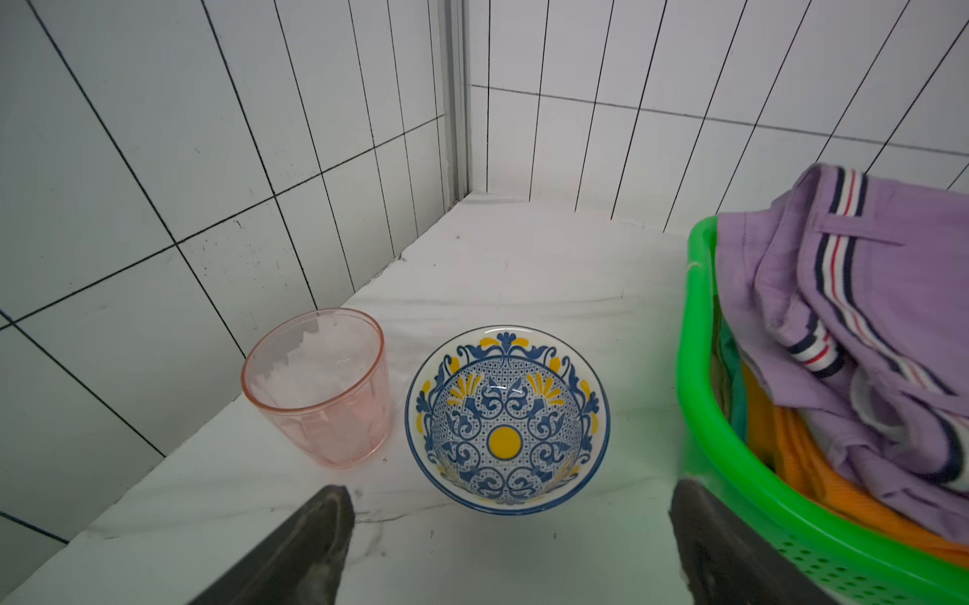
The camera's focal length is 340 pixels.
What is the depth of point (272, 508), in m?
0.202
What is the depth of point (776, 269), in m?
0.216
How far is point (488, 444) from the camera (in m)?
0.227
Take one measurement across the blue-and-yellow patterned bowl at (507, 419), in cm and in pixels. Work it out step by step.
Real size ≈ 11.9 cm
Edges: (405, 420), (610, 420)
Size in the image = 610 - 405 = 205 px
